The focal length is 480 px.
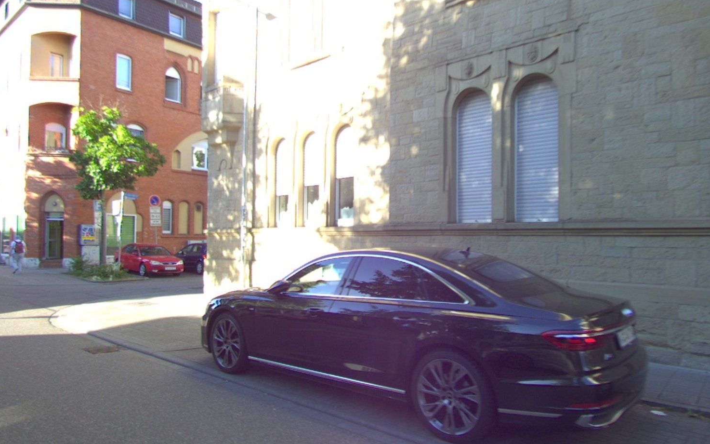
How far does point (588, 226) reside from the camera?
6.32m

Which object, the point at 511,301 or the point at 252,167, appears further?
the point at 252,167

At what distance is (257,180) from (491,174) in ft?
20.1

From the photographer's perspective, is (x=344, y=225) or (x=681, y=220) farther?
(x=344, y=225)

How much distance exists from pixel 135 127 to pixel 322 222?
827 inches

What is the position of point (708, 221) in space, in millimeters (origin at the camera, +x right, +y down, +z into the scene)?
(4035, -7, 5502)

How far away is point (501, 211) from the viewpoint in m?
7.18

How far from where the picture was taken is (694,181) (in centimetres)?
564

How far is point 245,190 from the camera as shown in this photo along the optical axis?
11630 millimetres

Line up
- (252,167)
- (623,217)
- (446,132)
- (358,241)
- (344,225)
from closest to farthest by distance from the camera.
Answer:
(623,217)
(446,132)
(358,241)
(344,225)
(252,167)

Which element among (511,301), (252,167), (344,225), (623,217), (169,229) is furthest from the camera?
(169,229)

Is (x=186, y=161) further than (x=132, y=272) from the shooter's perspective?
Yes

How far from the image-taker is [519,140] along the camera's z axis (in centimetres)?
730

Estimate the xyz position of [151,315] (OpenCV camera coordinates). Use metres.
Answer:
(-4.31, 1.92, 10.14)

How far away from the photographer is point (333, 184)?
10.2m

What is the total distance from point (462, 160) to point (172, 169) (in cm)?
2412

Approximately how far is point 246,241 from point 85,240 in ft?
54.5

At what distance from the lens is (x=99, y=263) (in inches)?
821

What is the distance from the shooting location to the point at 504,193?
7.16 metres

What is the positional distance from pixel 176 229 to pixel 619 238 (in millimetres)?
26228

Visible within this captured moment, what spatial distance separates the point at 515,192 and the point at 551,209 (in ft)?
1.89

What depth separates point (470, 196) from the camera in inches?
307

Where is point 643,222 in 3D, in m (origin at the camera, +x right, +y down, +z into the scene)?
(3.56, 0.00, 5.95)
